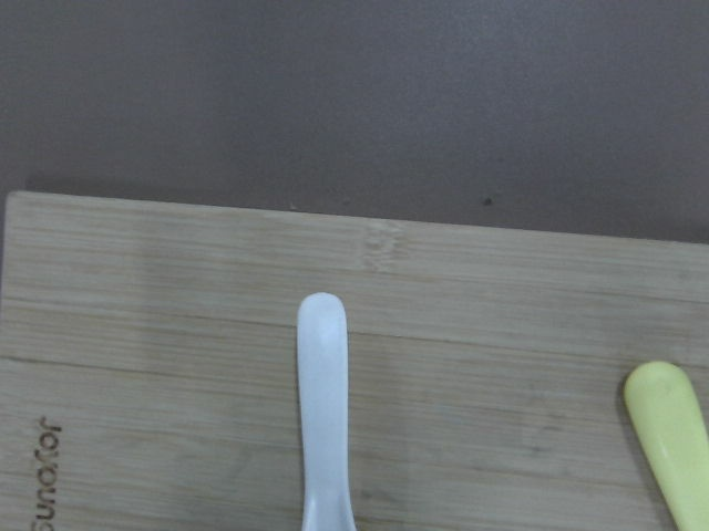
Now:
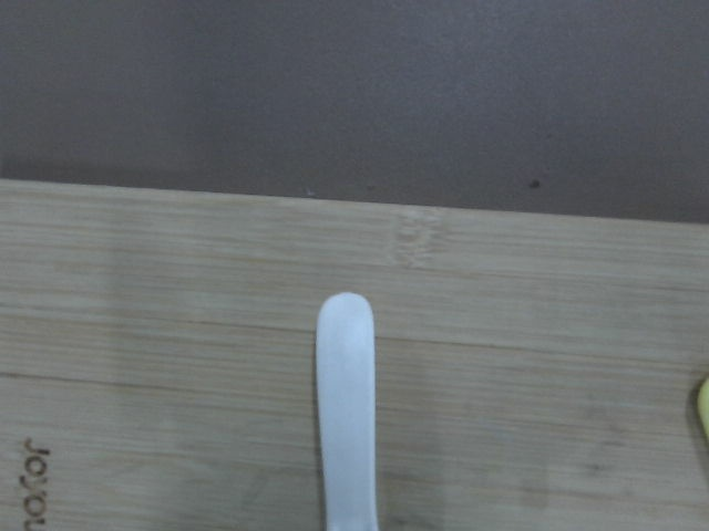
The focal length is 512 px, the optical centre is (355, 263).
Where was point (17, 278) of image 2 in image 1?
[38, 276]
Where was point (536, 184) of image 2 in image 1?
[488, 202]
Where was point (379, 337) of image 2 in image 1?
[350, 332]
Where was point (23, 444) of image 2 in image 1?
[39, 421]
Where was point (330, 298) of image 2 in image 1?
[308, 297]
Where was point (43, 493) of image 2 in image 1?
[54, 466]
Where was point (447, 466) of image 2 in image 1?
[406, 446]
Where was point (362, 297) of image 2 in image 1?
[335, 296]
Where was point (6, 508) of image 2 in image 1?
[22, 478]
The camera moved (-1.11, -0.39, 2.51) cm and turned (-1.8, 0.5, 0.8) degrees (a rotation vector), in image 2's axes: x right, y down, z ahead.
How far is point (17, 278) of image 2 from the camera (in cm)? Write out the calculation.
Same point in image 1: (38, 276)
Lens distortion: small
Corrected for the turn = (38, 276) rotated by (1.8, -0.5, -0.8) degrees = (32, 264)
Disparity in x = 32 - 17 = 15 px
Pixels from centre = 32 - 355 = -323 px
Depth = (focal length · move right - pixels from centre · move ahead) / disparity = (512 · (-1.11) - (-323) · 2.51) / 15 = (-568.32 - (-810.73)) / 15 = 242.41 / 15 = 16.2 cm
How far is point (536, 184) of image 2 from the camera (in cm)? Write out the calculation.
Same point in image 1: (488, 202)
Lens distortion: small
Corrected for the turn = (488, 202) rotated by (1.8, -0.5, -0.8) degrees = (483, 184)
Disparity in x = 483 - 536 = -53 px
Pixels from centre = 483 - 355 = 128 px
Depth = (focal length · move right - pixels from centre · move ahead) / disparity = (512 · (-1.11) - 128 · 2.51) / (-53) = (-568.32 - 321.28) / (-53) = -889.6 / (-53) = 16.8 cm
